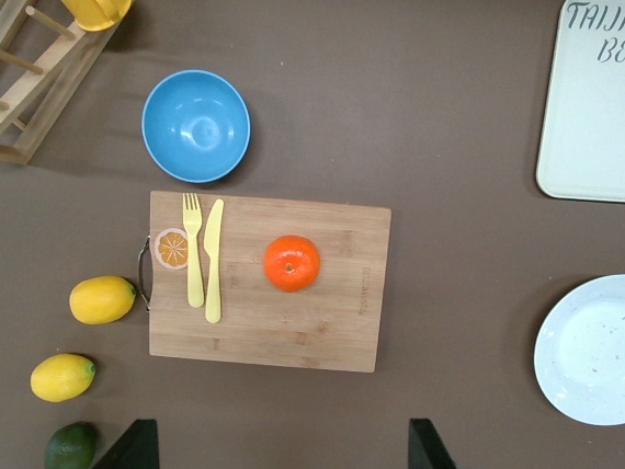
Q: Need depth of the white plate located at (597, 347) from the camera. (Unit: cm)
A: 61.6 centimetres.
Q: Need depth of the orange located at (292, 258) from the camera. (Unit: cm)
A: 53.5 centimetres.
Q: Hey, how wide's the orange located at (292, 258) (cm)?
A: 7.2 centimetres.
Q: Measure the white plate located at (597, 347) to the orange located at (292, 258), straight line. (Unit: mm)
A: 467 millimetres.
